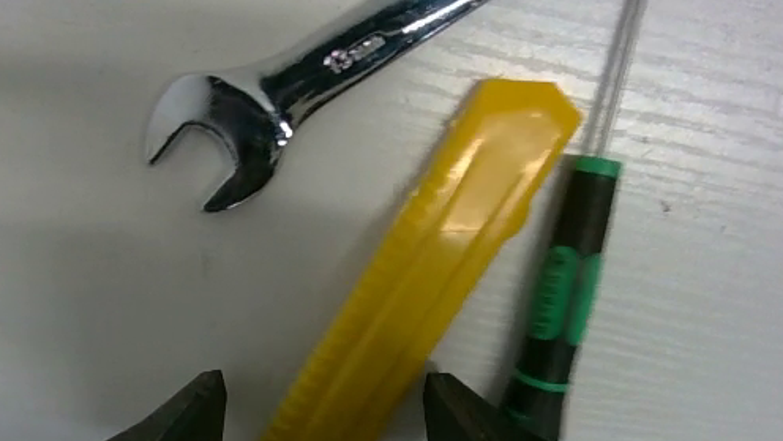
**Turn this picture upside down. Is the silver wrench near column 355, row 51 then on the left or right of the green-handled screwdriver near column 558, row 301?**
right

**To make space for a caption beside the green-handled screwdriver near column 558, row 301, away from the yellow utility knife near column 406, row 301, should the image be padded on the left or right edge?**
right

